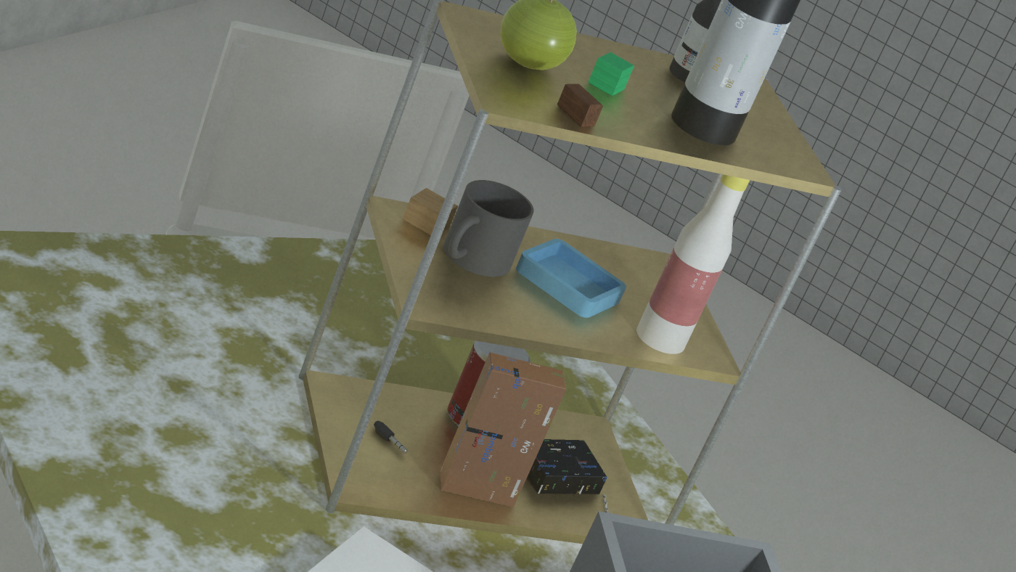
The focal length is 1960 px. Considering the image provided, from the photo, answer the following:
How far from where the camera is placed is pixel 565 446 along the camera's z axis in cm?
244.3

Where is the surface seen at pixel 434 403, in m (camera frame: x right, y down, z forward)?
(-0.093, 0.149, 2.475)

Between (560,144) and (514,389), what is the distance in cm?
288.9

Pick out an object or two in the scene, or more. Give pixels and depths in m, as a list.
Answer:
- box [502, 430]: 2.286 m
- block [580, 105]: 2.032 m

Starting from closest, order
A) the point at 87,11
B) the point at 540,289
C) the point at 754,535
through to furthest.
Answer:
the point at 540,289, the point at 754,535, the point at 87,11

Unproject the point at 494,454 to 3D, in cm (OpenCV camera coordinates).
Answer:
(-1.6, 19.7, 230.3)

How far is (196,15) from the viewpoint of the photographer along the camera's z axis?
202.17 inches

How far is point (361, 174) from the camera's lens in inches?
132.46

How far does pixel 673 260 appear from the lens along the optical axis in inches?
86.74

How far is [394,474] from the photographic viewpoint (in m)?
2.32

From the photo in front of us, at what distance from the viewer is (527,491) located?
238.8 centimetres

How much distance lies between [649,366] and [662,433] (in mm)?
2014

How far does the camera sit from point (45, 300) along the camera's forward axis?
2.39 m

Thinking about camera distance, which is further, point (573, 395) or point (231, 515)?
point (573, 395)

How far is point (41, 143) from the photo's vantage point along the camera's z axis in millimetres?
4330

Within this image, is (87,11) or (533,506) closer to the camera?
(533,506)

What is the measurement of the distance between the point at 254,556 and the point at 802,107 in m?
2.87

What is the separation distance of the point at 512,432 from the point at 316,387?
0.28m
